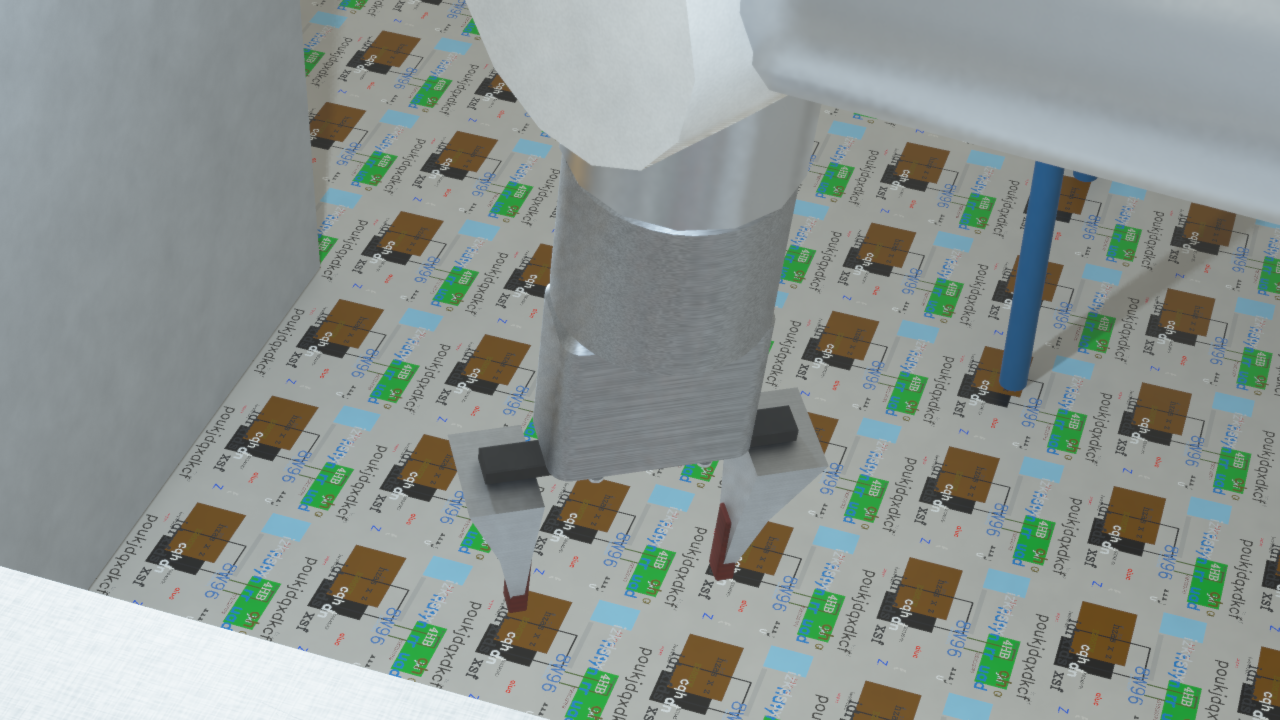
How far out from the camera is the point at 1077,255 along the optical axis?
256.8 cm

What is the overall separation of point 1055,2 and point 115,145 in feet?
5.31

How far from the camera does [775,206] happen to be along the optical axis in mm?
621

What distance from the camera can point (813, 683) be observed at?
209.1 centimetres

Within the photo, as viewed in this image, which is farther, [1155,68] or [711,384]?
[711,384]

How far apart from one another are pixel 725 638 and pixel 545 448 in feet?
4.72

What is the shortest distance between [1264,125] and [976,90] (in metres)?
0.07

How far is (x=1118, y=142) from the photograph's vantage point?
1.558 ft

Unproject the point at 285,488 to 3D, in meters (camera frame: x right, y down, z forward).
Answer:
(-0.336, 0.122, 2.260)

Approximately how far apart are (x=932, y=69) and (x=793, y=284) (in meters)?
2.02

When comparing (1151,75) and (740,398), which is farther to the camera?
(740,398)

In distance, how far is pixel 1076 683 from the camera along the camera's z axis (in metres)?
2.10

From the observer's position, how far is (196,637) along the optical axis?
4.074ft

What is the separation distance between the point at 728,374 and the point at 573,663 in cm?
143.7

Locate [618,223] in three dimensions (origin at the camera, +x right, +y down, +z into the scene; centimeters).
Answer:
(-0.6, -3.6, 62.1)

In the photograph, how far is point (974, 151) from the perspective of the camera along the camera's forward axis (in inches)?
106.68

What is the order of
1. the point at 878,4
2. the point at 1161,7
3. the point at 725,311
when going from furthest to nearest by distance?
the point at 725,311
the point at 878,4
the point at 1161,7

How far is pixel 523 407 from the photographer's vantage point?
2357mm

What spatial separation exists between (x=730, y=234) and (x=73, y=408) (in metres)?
1.51

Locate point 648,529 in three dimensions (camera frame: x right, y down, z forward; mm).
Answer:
(8, 158, 2231)

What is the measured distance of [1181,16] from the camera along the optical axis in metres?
0.45

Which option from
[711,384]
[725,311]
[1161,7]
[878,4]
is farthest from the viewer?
[711,384]
